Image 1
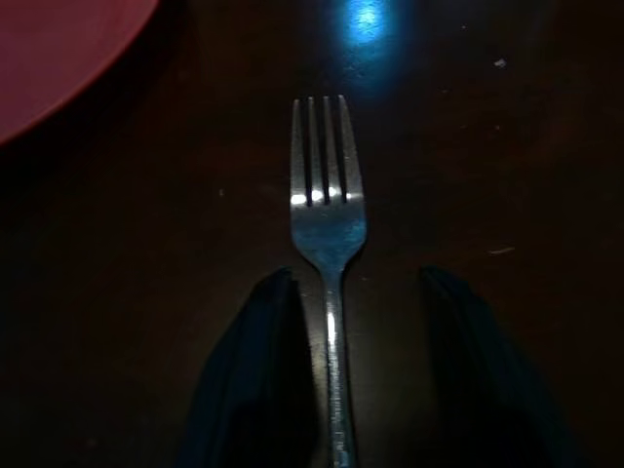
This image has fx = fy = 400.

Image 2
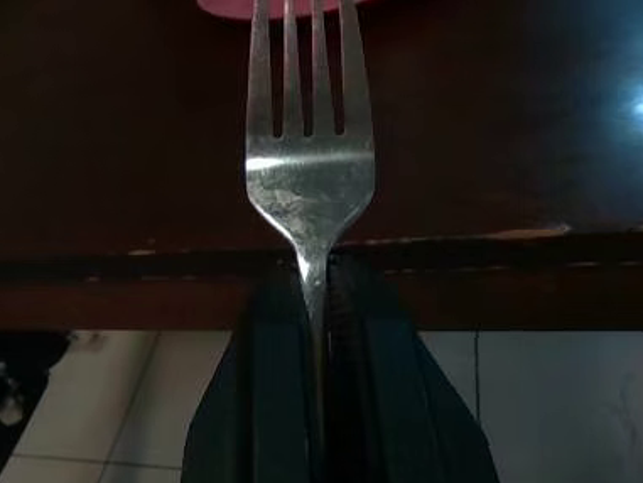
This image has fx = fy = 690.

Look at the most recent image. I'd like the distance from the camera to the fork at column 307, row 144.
Around 12.3 cm.
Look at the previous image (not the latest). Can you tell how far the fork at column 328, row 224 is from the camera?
Around 11.4 cm.
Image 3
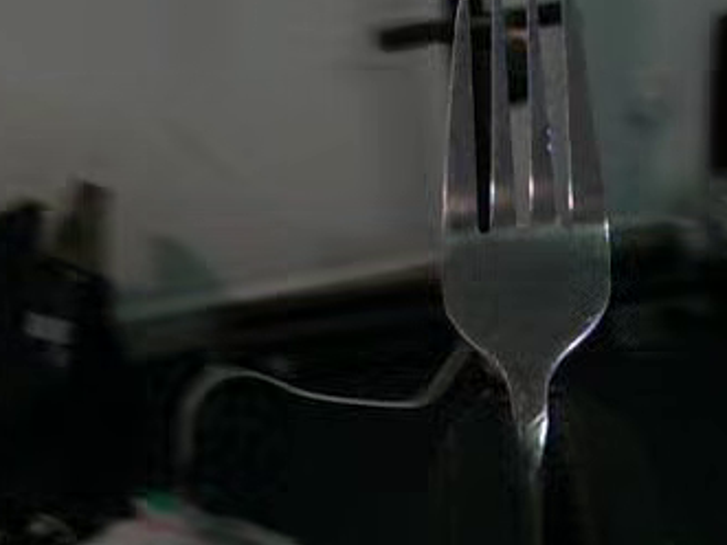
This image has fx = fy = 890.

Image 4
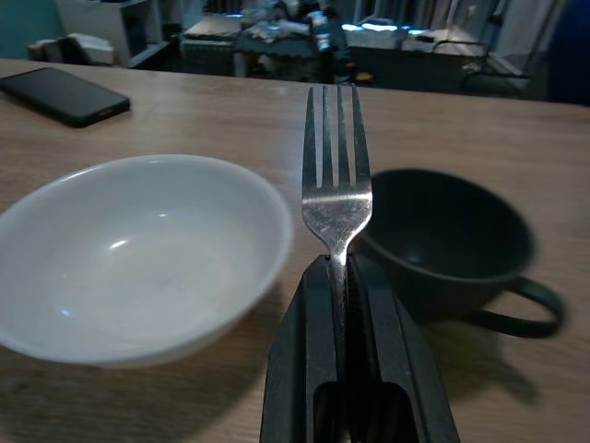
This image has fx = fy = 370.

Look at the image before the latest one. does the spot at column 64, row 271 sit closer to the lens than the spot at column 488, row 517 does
No.
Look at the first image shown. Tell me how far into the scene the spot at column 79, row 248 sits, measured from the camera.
Around 11.7 cm.
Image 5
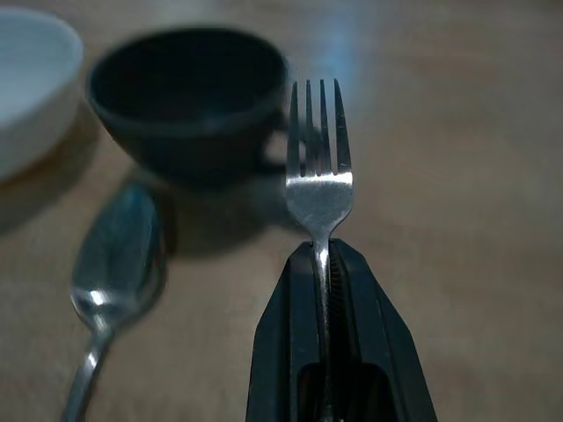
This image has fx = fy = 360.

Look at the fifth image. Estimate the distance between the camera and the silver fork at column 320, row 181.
Around 12.0 cm.
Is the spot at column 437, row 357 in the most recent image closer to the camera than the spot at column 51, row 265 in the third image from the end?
Yes.
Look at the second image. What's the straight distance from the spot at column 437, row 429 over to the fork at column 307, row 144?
Around 6.1 cm.
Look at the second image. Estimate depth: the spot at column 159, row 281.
Around 29.1 cm.
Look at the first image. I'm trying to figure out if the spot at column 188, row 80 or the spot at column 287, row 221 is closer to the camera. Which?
The spot at column 287, row 221.
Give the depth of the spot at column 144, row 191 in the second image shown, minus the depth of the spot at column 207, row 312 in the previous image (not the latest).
12.6 cm.
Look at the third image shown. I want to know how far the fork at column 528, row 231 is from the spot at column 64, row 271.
Around 115.6 cm.
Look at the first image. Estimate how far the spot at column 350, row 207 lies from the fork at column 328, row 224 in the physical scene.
Around 0.8 cm.
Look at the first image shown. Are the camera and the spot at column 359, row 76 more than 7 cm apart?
Yes.
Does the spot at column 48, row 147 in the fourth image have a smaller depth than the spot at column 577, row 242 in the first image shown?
No.
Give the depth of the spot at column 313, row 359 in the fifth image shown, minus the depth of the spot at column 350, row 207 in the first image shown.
-5.0 cm.
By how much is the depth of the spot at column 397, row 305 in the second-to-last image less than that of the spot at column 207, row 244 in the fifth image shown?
9.5 cm.
